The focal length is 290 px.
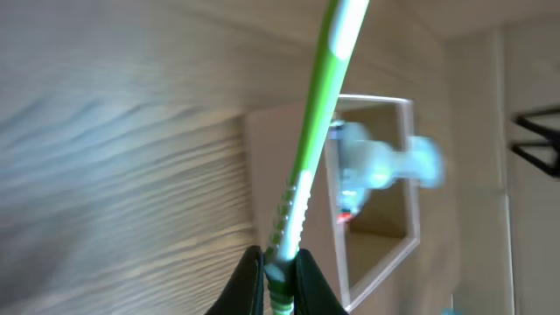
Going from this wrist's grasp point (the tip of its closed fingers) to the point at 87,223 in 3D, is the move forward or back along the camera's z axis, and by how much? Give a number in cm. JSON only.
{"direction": "forward", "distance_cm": 10.1}

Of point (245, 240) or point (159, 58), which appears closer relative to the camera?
point (159, 58)

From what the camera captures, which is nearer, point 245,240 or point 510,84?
point 245,240

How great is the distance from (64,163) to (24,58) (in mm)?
69

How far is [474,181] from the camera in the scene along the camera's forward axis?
2.957ft

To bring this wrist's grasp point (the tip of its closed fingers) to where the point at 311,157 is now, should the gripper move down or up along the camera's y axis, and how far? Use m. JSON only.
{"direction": "up", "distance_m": 0.034}

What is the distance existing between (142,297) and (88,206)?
3.24 inches

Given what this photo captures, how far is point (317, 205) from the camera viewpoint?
24.2cm

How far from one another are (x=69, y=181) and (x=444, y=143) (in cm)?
91.6

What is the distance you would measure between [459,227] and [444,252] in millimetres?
177

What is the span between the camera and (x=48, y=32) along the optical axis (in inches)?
7.27

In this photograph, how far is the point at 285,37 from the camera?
35.3cm

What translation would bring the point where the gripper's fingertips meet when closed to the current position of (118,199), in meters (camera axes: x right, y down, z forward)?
(-0.121, -0.003, 0.116)

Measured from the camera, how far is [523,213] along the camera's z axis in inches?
32.43

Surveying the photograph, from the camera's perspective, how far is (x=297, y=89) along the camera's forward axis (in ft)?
1.20

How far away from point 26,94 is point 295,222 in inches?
7.73

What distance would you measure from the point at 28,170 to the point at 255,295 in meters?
0.19

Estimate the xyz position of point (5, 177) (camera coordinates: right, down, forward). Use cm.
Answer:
(-16.4, 1.1, 16.8)

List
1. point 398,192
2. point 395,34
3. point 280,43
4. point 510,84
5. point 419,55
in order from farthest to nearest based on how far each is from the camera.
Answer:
1. point 510,84
2. point 419,55
3. point 395,34
4. point 398,192
5. point 280,43

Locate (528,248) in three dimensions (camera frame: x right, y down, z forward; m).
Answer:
(0.723, 0.265, 0.821)

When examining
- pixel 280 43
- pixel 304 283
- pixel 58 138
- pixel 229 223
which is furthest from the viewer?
pixel 280 43

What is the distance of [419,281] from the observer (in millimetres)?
662

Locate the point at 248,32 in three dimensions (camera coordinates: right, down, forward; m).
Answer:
(-0.036, -0.138, 0.311)

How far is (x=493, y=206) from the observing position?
87.4cm

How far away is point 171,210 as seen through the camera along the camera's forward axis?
0.24 meters

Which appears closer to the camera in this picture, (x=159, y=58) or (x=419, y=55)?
(x=159, y=58)

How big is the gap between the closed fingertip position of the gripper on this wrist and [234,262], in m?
0.21
